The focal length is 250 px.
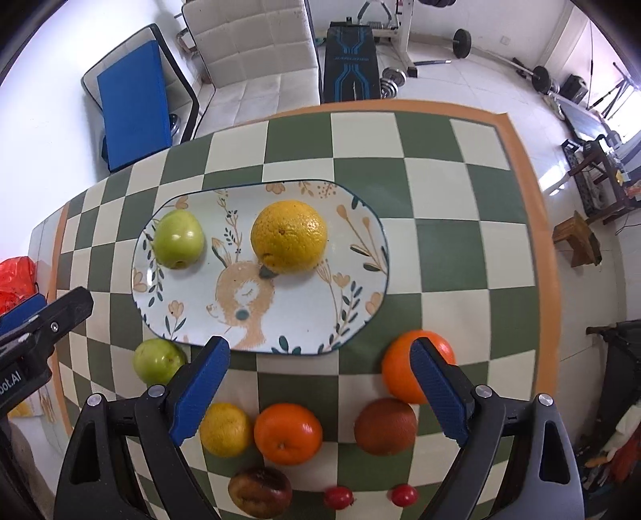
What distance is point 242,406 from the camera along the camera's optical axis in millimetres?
222

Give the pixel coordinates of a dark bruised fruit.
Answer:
(259,491)

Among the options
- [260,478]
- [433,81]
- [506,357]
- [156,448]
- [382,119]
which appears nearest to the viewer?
[156,448]

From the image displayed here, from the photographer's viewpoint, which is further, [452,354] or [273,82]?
[273,82]

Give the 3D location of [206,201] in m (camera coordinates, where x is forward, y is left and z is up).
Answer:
(0.240, 0.122, 0.076)

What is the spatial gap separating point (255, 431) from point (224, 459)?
10.2 cm

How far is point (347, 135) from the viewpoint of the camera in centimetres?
25.9

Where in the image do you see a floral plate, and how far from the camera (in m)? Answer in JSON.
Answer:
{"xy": [305, 320], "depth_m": 0.220}

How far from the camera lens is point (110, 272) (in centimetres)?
26.9

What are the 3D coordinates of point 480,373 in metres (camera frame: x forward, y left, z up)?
(0.202, -0.168, -0.107)

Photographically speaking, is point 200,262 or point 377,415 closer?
point 377,415

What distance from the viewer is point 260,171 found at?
26.3 cm

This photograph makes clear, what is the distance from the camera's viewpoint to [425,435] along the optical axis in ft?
0.648

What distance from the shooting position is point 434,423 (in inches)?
7.82

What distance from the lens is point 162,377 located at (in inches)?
7.54

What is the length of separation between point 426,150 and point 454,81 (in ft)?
5.352

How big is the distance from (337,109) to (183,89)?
32.21 inches

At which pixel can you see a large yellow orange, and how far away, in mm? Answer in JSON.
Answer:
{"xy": [289, 237], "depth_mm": 181}

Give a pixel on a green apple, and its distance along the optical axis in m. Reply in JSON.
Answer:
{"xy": [178, 239], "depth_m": 0.202}

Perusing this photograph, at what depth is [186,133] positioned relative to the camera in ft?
2.277

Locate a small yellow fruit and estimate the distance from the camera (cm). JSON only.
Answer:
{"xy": [225, 429], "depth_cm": 17.7}

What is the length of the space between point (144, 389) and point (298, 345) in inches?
9.07
